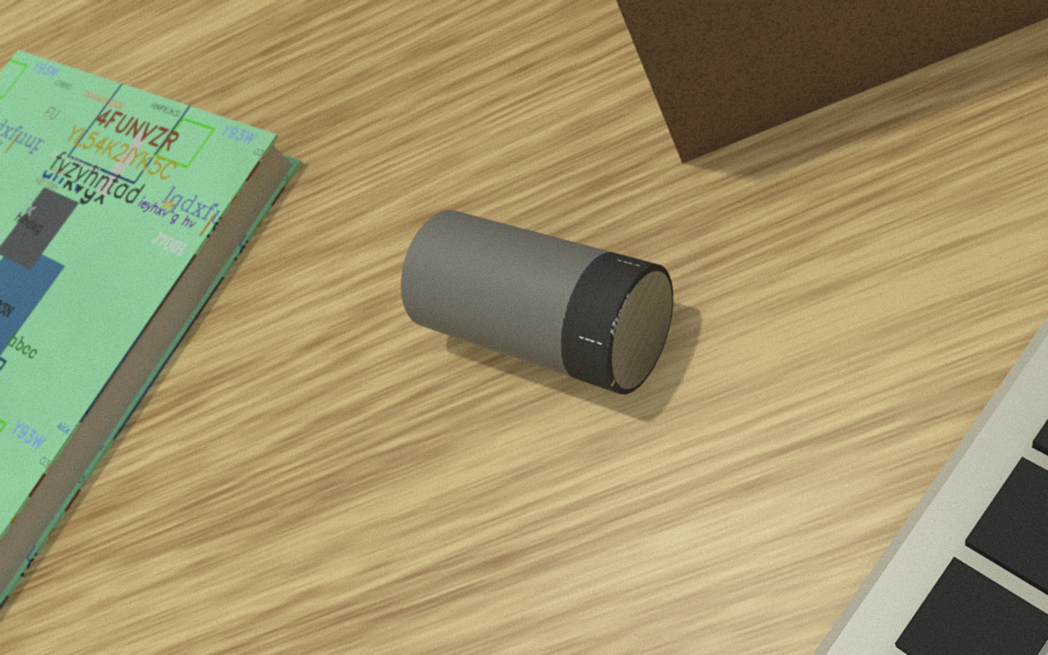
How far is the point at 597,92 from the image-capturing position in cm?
24.6

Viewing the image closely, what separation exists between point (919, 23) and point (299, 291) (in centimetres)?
15.1

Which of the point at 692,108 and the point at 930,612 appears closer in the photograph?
the point at 930,612

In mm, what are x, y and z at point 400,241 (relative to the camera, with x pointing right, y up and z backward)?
(-30, 21, -247)

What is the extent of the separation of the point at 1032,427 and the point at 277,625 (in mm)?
147

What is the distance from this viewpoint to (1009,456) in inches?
6.36

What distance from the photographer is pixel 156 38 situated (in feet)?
1.06

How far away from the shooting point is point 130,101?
290 mm

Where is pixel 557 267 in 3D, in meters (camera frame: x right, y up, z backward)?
(0.006, 0.011, -0.195)

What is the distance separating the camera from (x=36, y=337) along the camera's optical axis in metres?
0.26

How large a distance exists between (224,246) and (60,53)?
0.420ft

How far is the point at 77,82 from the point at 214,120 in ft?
0.20

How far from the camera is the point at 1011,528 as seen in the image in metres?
0.15

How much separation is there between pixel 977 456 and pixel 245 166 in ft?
0.60

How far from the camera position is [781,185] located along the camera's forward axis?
0.707 feet

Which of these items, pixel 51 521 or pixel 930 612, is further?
pixel 51 521

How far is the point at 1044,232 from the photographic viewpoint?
190 mm

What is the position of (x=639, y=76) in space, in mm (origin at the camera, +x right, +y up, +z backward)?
(27, 59, -243)

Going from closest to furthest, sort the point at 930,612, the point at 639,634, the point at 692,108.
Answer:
the point at 930,612
the point at 639,634
the point at 692,108

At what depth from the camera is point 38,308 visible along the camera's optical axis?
26.5 cm

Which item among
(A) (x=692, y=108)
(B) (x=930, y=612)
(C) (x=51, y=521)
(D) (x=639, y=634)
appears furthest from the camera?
(C) (x=51, y=521)

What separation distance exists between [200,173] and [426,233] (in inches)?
3.42
